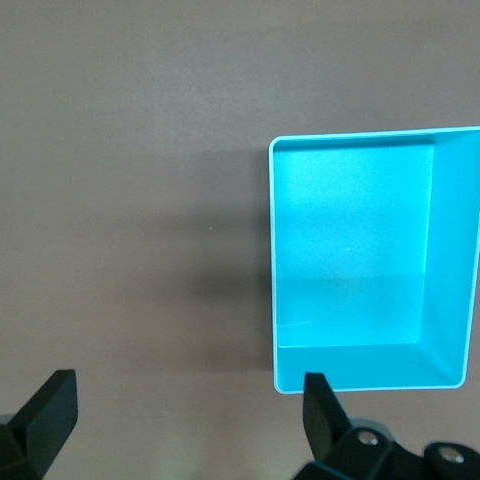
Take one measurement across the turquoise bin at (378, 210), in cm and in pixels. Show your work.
Real span ≈ 25.1 cm
Edges: (272, 262), (477, 257)
Span in pixels = √((477 - 272)² + (262 - 257)²) = 205 px
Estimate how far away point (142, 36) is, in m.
0.496
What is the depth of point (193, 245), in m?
0.557
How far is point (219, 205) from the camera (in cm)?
54.3
